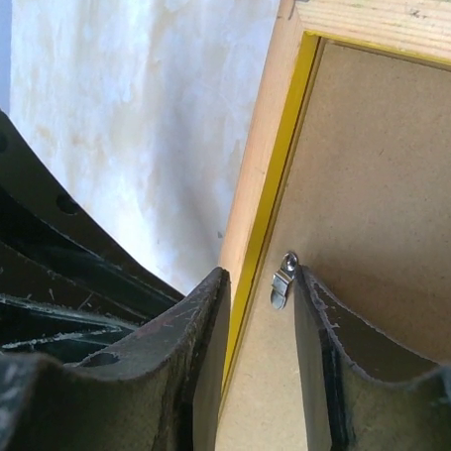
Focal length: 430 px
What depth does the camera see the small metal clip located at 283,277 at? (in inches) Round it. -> 6 in
